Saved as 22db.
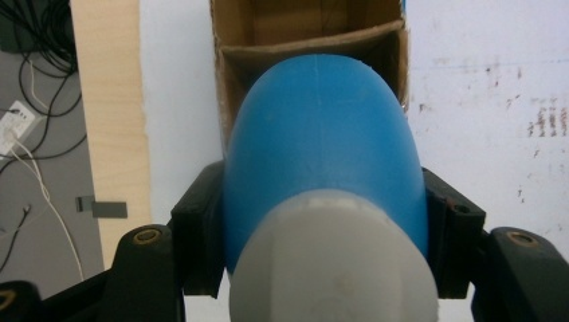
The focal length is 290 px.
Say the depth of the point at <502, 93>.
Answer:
303mm
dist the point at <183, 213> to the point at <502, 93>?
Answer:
354mm
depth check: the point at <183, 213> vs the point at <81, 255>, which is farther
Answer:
the point at <81, 255>
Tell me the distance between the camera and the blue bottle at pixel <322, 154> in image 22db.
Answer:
69mm
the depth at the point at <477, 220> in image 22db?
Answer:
69mm
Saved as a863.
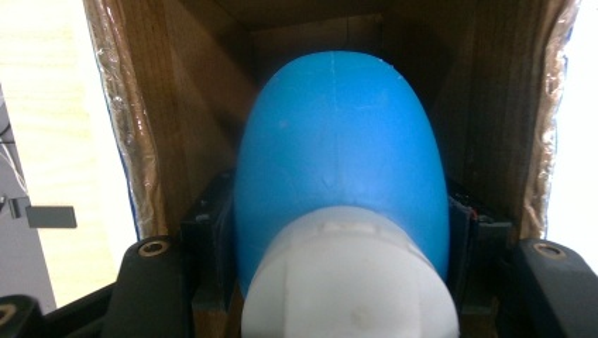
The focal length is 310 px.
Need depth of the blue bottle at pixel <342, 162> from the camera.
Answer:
71mm
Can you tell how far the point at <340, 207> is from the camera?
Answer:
67mm
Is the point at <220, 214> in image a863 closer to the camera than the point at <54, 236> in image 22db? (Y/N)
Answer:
Y
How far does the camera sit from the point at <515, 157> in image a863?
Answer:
74mm
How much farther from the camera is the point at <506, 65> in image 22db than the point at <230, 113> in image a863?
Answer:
157mm
